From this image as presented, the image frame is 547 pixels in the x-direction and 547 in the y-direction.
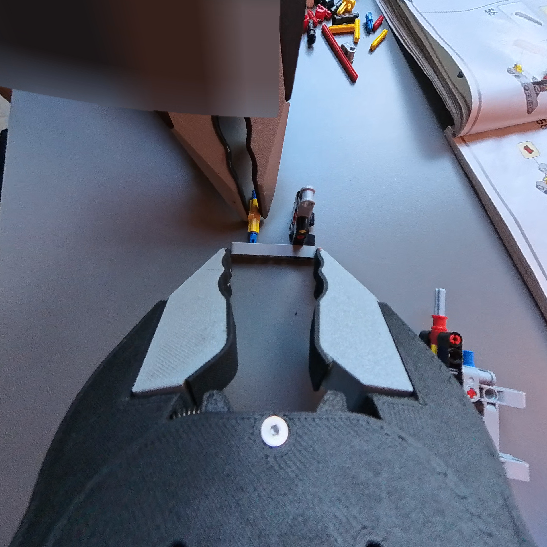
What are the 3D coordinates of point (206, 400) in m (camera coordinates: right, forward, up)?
(-0.017, 0.058, -0.032)

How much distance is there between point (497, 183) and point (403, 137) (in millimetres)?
74

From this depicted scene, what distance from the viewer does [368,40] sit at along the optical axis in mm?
203

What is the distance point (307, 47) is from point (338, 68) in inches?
1.36

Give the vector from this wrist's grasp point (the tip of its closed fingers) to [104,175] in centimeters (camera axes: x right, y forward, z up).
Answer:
(-12.1, 1.3, 5.7)

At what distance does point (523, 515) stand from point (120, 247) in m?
0.277

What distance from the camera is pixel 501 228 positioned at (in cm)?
15.9

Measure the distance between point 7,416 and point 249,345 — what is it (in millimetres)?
138

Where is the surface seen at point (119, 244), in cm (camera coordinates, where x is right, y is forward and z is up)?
(-10.3, 15.4, 2.0)

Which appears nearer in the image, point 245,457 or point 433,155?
point 245,457

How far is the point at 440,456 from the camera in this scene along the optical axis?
49mm

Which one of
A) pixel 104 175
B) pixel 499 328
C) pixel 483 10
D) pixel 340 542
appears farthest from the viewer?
pixel 483 10

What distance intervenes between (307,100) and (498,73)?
133 mm

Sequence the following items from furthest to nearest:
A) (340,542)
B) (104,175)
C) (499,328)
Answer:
(104,175), (499,328), (340,542)

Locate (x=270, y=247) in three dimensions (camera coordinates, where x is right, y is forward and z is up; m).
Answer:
(-0.002, 0.148, 0.017)

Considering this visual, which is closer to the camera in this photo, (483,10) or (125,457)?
(125,457)

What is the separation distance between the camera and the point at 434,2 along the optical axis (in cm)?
19.6

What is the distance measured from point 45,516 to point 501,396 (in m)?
0.177

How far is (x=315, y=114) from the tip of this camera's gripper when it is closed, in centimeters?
12.1

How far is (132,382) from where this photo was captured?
0.207 ft

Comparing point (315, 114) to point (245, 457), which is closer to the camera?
point (245, 457)

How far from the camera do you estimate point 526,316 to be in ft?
0.482

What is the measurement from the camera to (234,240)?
156mm

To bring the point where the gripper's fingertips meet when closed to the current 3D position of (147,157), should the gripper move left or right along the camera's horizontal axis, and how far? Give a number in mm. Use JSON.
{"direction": "left", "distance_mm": 93}

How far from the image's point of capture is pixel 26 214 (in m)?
0.157

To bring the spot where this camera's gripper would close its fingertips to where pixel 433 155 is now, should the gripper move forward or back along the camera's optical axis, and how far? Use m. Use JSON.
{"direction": "forward", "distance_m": 0.022}

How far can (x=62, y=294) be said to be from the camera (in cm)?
14.5
